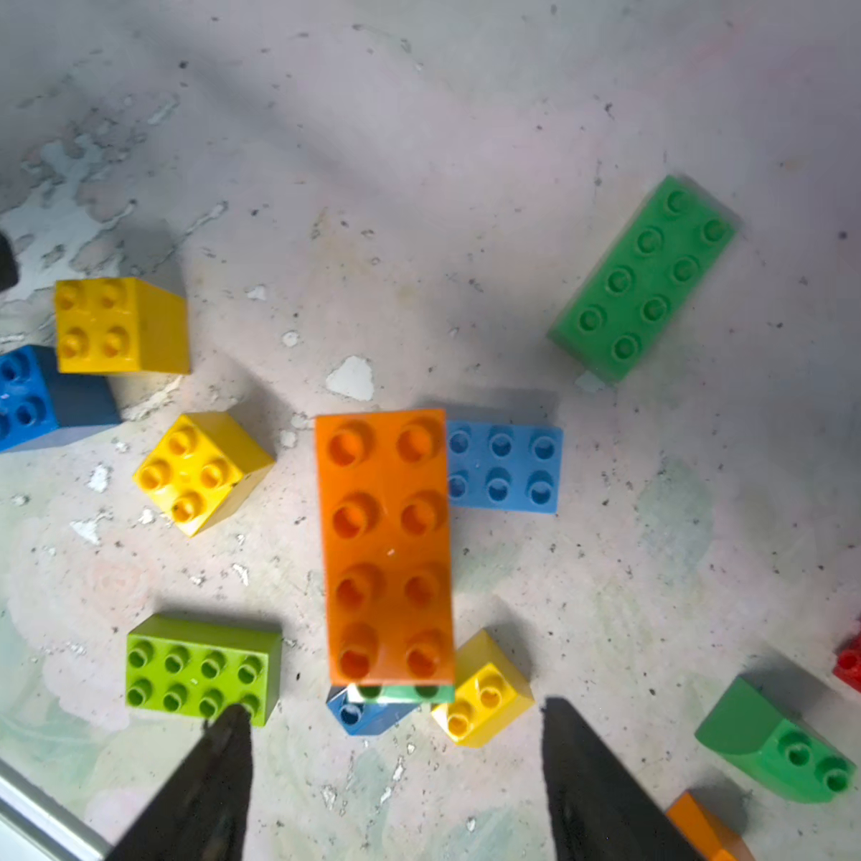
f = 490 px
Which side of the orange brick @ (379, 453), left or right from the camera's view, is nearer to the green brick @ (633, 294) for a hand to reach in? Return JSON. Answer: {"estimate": "right"}
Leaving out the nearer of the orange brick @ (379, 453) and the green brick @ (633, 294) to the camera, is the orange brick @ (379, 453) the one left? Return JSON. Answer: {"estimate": "no"}
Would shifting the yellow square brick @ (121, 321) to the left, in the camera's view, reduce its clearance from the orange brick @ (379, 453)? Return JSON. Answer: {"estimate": "no"}
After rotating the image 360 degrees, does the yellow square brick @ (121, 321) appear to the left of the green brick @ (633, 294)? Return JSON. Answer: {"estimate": "yes"}
